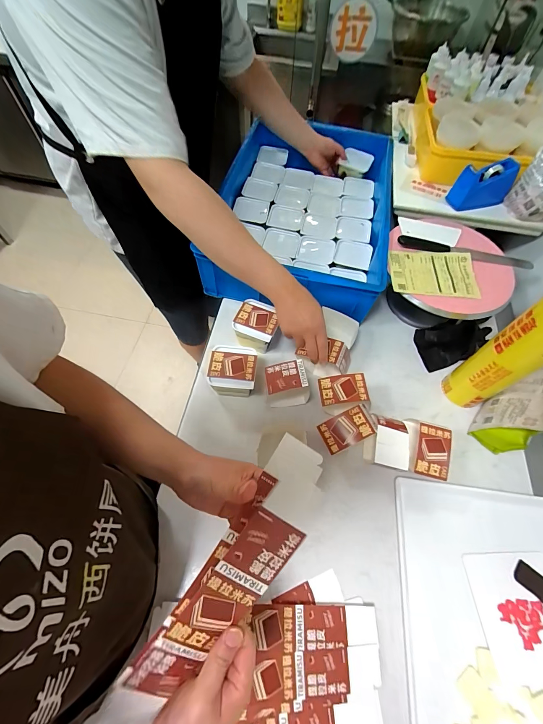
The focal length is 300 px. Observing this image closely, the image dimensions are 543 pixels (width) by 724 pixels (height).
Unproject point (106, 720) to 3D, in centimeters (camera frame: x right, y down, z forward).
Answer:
(-23.8, 51.7, 43.5)

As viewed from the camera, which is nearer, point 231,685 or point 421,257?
point 231,685

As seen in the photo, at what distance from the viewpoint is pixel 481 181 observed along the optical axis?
2.363ft

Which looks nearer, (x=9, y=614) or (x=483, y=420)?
(x=9, y=614)

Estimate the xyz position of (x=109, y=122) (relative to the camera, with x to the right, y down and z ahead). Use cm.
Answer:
(-23.3, -34.5, 43.4)

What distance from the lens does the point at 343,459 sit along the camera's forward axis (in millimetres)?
616

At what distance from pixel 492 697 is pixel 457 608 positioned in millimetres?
107

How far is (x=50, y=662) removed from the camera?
24.5 cm

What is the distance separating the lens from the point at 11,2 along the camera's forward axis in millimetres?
416

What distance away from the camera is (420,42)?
1609mm

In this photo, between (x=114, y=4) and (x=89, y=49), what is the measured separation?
0.059 metres

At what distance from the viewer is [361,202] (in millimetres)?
909

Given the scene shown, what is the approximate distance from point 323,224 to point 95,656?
1.005 metres

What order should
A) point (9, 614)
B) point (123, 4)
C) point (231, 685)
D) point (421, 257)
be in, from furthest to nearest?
1. point (421, 257)
2. point (123, 4)
3. point (231, 685)
4. point (9, 614)

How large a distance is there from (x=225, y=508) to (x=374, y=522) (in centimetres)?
33.4

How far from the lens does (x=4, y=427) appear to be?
22.5 cm

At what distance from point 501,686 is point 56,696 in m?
0.597

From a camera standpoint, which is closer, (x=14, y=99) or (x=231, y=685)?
(x=231, y=685)

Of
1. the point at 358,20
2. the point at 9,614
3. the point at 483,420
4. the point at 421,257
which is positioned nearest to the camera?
the point at 9,614

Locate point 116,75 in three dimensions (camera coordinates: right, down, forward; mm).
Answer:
(-204, -379, 398)

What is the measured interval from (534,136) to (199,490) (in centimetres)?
114.4

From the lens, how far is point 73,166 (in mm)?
659

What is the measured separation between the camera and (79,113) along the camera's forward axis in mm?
457
